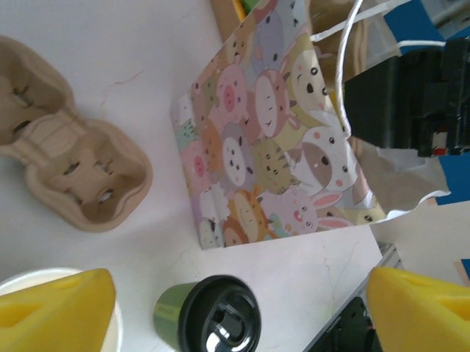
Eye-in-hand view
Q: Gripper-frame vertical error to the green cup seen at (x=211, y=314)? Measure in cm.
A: That's 14.1 centimetres down, gripper frame.
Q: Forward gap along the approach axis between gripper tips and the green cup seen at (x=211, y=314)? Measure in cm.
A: Something like 9.9 centimetres.
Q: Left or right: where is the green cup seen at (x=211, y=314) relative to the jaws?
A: The green cup seen at (x=211, y=314)? left.
